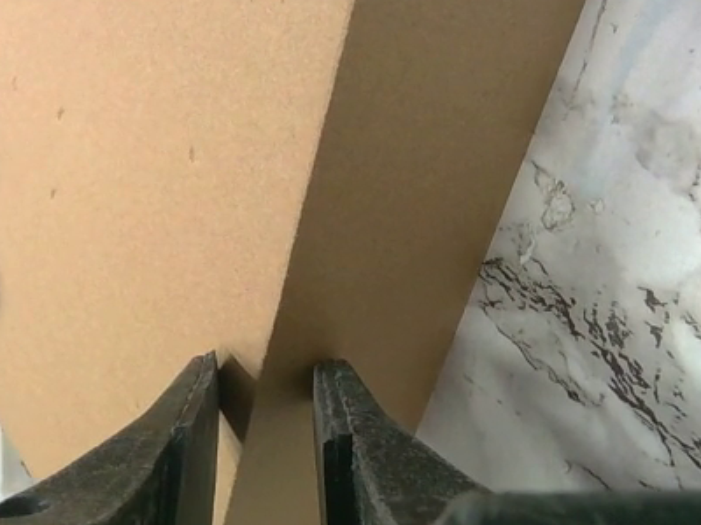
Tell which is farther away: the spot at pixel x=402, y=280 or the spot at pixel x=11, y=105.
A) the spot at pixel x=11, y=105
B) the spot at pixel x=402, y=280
A)
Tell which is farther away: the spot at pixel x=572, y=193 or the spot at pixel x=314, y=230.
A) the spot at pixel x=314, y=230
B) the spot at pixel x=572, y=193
B)
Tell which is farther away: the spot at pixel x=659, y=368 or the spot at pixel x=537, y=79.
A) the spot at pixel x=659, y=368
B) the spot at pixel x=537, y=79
B)
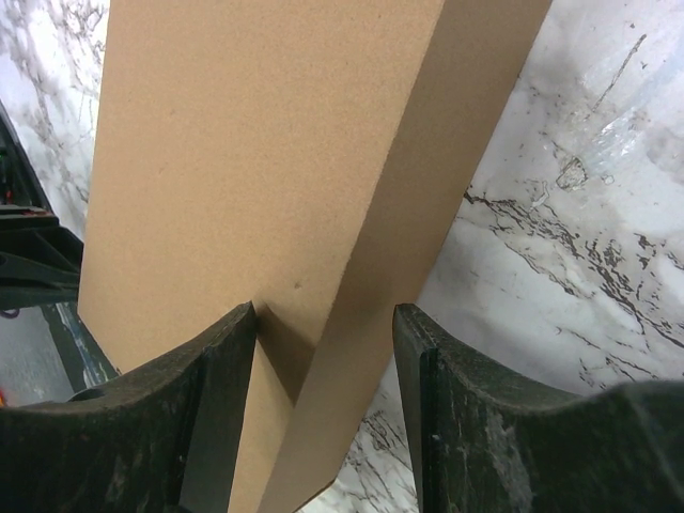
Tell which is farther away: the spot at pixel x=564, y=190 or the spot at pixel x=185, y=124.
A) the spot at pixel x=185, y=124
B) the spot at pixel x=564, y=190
A)
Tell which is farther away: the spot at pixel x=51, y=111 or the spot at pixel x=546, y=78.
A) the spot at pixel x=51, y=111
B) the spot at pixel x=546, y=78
A)
